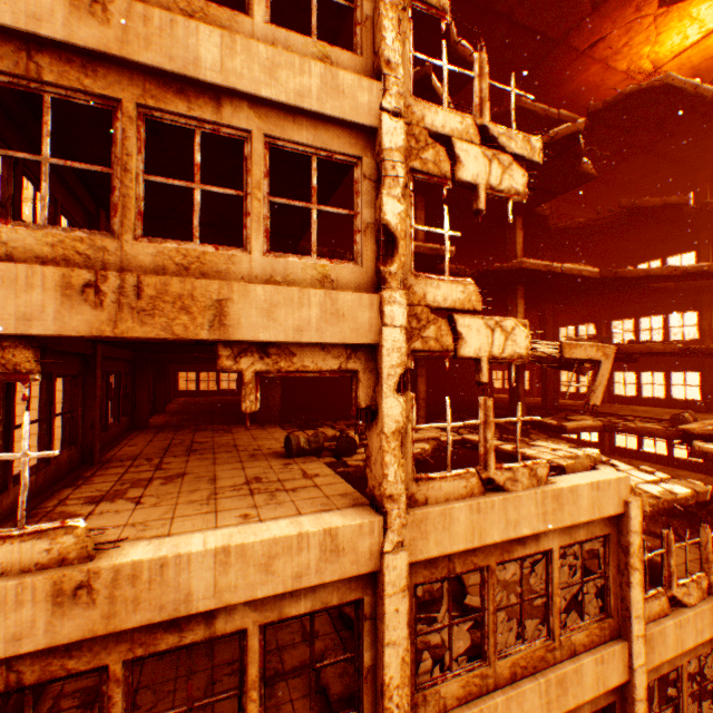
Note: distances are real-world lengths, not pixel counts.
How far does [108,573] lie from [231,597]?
1.29 m

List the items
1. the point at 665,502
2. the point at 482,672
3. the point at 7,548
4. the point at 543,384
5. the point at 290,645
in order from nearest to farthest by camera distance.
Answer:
1. the point at 7,548
2. the point at 482,672
3. the point at 290,645
4. the point at 665,502
5. the point at 543,384

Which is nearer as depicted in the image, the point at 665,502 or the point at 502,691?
the point at 502,691

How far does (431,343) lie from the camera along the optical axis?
210 inches

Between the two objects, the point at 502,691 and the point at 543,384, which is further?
the point at 543,384

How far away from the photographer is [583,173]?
12.1 metres

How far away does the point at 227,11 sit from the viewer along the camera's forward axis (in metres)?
4.37

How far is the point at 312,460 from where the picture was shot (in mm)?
8008

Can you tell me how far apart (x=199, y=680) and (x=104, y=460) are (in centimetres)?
483

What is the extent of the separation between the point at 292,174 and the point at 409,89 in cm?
242

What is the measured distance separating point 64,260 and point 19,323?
0.76 metres

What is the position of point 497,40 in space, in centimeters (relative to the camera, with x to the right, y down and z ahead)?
(542, -1214, 1370)

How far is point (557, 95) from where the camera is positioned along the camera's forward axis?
16.4 m

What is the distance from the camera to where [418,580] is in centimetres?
509

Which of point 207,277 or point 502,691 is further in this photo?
point 502,691

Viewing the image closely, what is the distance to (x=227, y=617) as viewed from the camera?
4.14m

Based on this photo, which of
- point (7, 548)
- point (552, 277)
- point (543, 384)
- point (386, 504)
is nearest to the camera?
point (7, 548)

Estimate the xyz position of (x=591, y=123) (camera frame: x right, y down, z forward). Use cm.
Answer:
(902, -898, 1372)

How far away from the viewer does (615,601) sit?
6641mm

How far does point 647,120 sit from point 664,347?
8480 millimetres

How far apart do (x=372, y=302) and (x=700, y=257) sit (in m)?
21.1

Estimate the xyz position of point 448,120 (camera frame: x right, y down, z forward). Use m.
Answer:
(1.44, -3.69, 5.59)

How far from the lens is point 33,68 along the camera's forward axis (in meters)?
3.63
